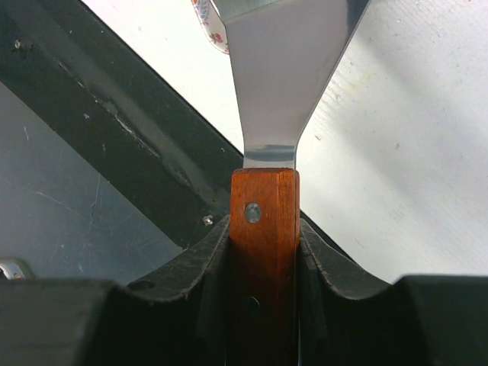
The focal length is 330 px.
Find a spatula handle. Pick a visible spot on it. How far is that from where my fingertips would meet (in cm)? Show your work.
Where the fingertips would meet: pixel (263, 223), depth ≈ 14.9 cm
Spatula handle: pixel (264, 221), depth ≈ 10.6 cm
Forward = object depth − fingertip depth = 10.6 − 14.9 = -4.3 cm
Right of the fingertips ≈ 0.1 cm
Down from the fingertips ≈ -0.6 cm
Straight-line distance = √(forward² + right² + down²) = √((-4.3)² + 0.1² + (-0.6)²) = 4.3 cm
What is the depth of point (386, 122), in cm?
23.1
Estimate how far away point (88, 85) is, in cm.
30.4
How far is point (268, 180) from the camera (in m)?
0.106
